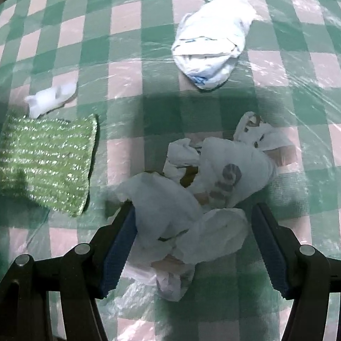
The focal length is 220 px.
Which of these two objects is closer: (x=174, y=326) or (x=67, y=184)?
(x=174, y=326)

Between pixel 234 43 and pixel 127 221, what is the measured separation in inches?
4.48

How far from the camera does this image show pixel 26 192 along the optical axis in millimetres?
156

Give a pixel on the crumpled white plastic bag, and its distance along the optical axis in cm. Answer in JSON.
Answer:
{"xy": [205, 192], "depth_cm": 11.8}

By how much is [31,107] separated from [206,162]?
0.538 ft

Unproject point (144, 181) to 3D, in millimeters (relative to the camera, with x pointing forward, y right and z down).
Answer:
(122, -14, 6)

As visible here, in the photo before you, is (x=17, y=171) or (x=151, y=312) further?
(x=17, y=171)

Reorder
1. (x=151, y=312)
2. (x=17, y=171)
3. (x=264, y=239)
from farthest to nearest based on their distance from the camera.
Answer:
(x=17, y=171) > (x=151, y=312) > (x=264, y=239)

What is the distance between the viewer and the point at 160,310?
5.33 inches

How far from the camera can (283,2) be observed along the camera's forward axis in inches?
5.60

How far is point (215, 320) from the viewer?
0.416 ft

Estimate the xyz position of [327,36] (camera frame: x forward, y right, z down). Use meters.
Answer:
(0.137, 0.146, -0.125)

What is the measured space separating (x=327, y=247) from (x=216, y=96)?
149 millimetres

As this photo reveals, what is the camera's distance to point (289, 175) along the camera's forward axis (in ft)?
0.47

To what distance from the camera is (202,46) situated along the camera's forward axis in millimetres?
111

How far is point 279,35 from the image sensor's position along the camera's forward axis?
5.80 inches

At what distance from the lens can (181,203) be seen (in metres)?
0.12

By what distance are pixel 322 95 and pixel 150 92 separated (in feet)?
0.47
